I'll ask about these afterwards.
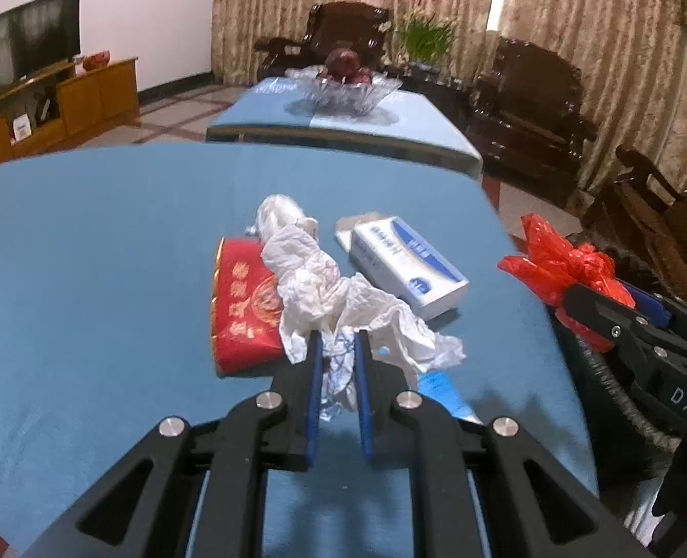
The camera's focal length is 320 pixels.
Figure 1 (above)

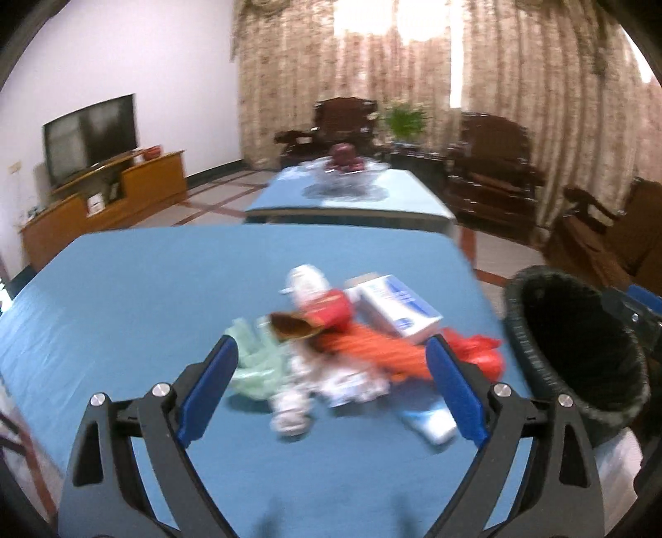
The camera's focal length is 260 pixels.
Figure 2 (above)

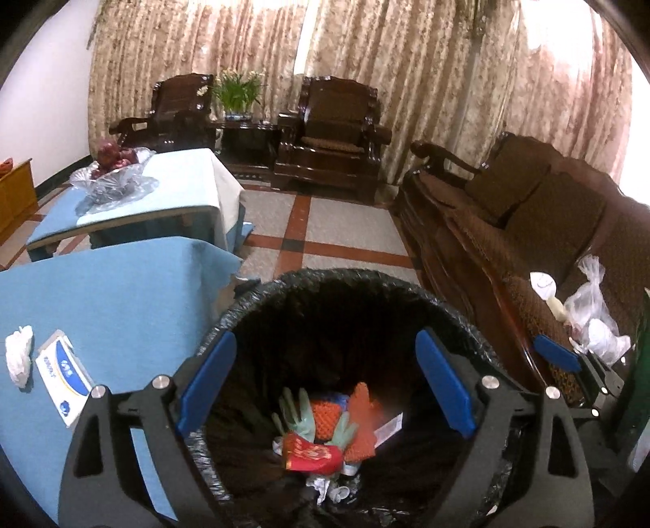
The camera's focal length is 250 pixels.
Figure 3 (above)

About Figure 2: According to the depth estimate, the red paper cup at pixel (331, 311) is 250 mm from the camera.
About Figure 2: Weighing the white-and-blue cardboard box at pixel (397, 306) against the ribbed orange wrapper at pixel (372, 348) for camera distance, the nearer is the ribbed orange wrapper.
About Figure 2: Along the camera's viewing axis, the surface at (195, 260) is 437 mm out.
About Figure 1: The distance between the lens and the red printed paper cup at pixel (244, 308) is 208 mm.
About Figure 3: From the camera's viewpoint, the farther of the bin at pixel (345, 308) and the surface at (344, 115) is the surface at (344, 115).
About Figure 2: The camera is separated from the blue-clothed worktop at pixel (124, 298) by 337 mm.
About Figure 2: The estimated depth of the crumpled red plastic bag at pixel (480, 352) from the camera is 213 mm.
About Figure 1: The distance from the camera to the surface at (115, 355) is 193 mm.
